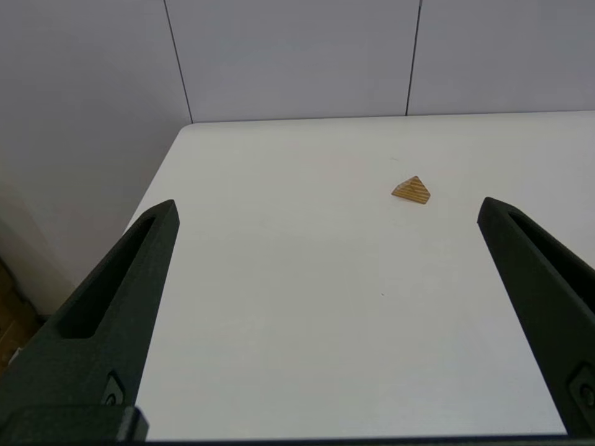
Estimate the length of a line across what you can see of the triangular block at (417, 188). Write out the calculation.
True span ≈ 4.1 cm
Edges: (400, 184), (430, 192)
Apparent span = √((430 - 400)² + (192 - 184)²) = 31 px
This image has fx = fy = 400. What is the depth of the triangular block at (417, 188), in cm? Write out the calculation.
Depth = focal length × true span / apparent span = 400 × 4.1 / 31 = 52.9 cm
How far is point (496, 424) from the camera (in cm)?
31.1
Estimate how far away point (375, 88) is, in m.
0.693
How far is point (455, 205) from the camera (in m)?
0.523
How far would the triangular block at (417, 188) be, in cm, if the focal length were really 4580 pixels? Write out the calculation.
Depth = focal length × true span / apparent span = 4580 × 4.1 / 31 = 605.7 cm
